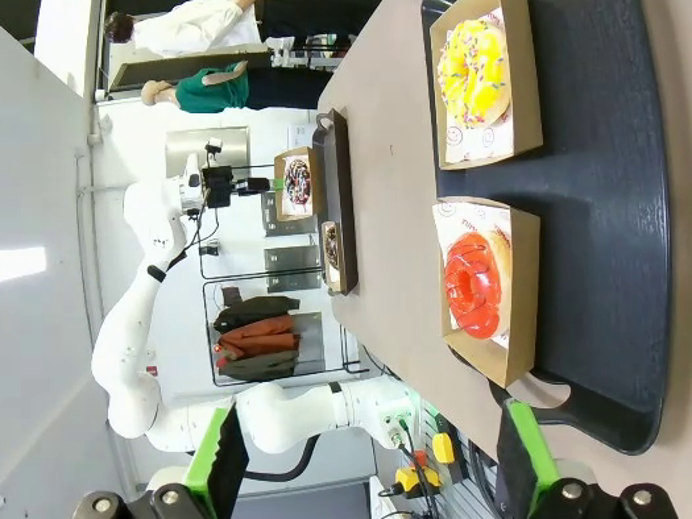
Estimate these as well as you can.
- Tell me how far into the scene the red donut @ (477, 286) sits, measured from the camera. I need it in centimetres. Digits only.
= 38.3
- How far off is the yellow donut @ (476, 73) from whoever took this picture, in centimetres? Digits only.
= 35.3
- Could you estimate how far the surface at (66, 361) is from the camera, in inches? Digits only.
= 115.5
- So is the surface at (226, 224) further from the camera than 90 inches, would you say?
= Yes.
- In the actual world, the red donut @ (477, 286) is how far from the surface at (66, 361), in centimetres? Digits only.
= 336.6
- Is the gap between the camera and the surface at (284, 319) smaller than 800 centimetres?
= Yes.
